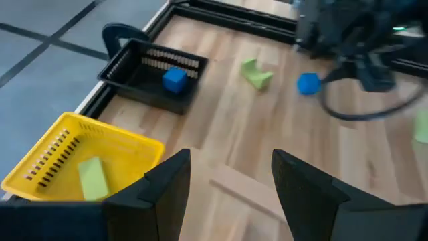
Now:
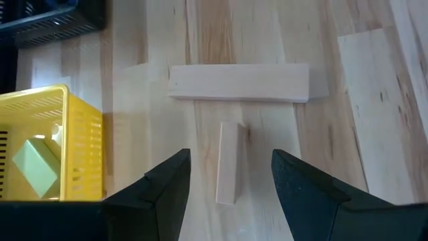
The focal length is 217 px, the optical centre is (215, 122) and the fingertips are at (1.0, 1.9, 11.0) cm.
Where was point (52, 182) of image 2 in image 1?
[102, 196]
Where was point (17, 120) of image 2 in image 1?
[90, 137]
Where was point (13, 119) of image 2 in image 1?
[88, 135]
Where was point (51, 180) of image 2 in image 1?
[102, 194]
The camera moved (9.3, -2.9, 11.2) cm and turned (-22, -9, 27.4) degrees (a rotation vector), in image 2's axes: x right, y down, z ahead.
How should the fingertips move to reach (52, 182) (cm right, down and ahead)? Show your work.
In image 1: (102, 196)
Lens distortion: small
Corrected for the turn = (102, 196) rotated by (22, 9, -27.4) degrees = (170, 141)
Shift in x = 170 - 52 = 118 px
Pixels from centre = 170 - 215 = -45 px
Depth = (focal length * move right - pixels from centre * move ahead) / shift = (217 * 9.3 - (-45) * 11.2) / 118 = (2018.1 - (-504)) / 118 = 2522.1 / 118 = 21.4 cm
Right of the camera: about -16.3 cm
Down from the camera: about 6.0 cm
From the fingertips = (right, down, depth) - fingertips = (-16.3, 6.0, 21.4) - (1.0, 1.9, 11.0) = (-17.3, 4.1, 10.4) cm
If I closed now, would that point be between the fingertips? no
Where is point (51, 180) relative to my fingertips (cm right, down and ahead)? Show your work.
In image 1: (102, 194)
Lens distortion: small
Corrected for the turn = (102, 194) rotated by (22, 9, -27.4) degrees = (169, 140)
Shift in x = 169 - 51 = 118 px
Pixels from centre = 169 - 215 = -46 px
Depth = (focal length * move right - pixels from centre * move ahead) / shift = (217 * 9.3 - (-46) * 11.2) / 118 = (2018.1 - (-515.2)) / 118 = 2533.3 / 118 = 21.5 cm
Right of the camera: about -16.5 cm
Down from the camera: about 5.8 cm
From the fingertips = (right, down, depth) - fingertips = (-16.5, 5.8, 21.5) - (1.0, 1.9, 11.0) = (-17.5, 3.9, 10.5) cm
If I closed now, would that point be between the fingertips? no
